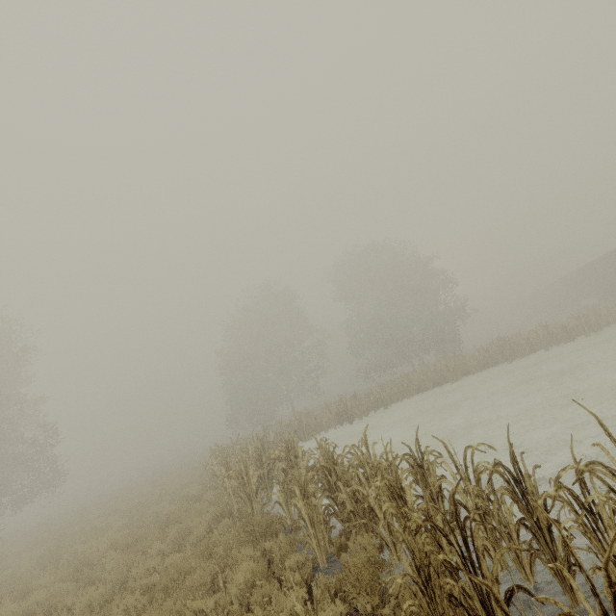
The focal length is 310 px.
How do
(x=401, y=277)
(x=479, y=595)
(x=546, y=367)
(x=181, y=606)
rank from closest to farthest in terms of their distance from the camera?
(x=479, y=595) < (x=181, y=606) < (x=546, y=367) < (x=401, y=277)

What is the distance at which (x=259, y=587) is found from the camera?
15.4 feet

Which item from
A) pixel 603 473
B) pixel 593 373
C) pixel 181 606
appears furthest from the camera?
pixel 593 373

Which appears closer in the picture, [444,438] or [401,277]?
[444,438]

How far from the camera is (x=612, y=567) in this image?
249cm

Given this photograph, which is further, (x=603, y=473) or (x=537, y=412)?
(x=537, y=412)

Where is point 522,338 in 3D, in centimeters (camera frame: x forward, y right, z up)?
(2248, 1563, -221)

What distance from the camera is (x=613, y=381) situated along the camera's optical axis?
11188 millimetres

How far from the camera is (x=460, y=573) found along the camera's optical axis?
426cm

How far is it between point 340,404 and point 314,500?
18024 mm

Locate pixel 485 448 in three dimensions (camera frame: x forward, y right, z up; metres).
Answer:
(8.87, 5.11, -4.03)

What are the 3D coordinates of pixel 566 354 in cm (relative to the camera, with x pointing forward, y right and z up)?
(1917, 1609, -291)

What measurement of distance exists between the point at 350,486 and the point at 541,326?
23152 millimetres

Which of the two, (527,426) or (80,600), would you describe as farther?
(527,426)

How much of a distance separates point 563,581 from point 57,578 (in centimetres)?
1191

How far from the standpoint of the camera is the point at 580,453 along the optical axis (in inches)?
259

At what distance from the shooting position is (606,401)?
930cm

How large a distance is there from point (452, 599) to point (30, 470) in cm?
3103
